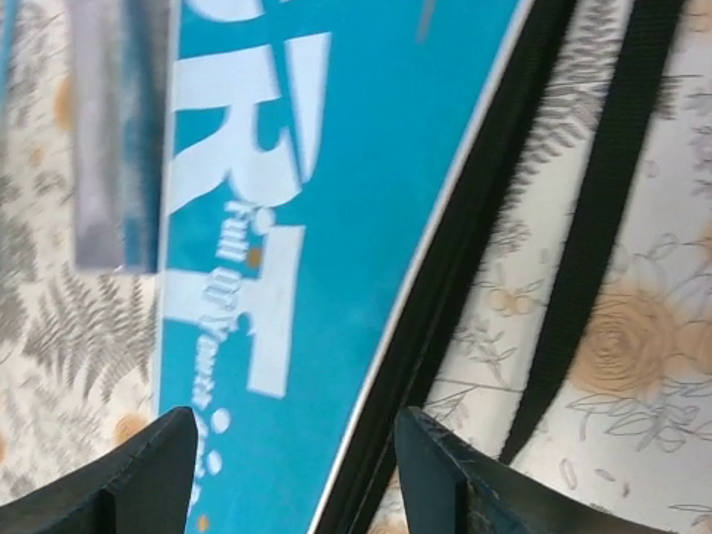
How far must the jaws travel forward to reach the level of the black webbing strap at (623, 122)?
124 mm
quick check: the black webbing strap at (623, 122) left or right of the tool tip
right
